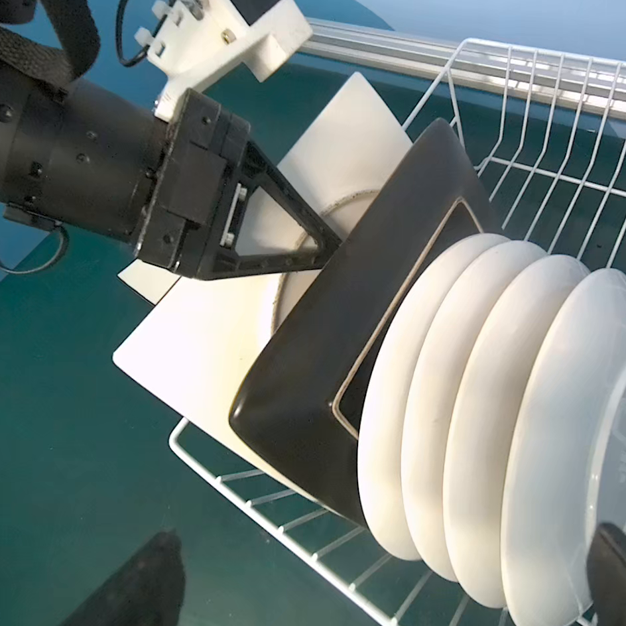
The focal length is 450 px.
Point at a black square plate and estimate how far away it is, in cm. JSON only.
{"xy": [321, 372], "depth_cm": 21.0}
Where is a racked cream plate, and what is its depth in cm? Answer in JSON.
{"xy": [349, 136], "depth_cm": 25.1}
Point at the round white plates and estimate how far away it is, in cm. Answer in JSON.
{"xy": [493, 413], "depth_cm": 20.6}
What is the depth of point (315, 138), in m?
0.244
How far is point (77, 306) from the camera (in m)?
0.540
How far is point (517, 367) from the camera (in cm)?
21.1
